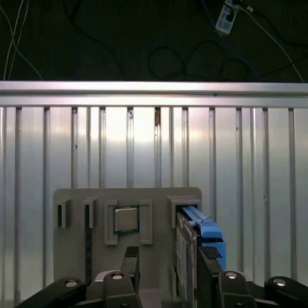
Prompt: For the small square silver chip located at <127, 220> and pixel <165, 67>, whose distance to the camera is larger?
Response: Pixel <165, 67>.

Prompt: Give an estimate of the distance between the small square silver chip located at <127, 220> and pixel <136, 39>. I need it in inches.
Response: 42.8 in.

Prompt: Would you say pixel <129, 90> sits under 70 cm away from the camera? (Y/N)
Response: Y.

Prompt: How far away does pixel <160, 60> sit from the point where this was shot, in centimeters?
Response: 124.1 cm.

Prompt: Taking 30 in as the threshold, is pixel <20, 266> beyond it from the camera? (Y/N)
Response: N.

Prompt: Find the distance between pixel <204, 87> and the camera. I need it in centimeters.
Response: 38.4 cm.

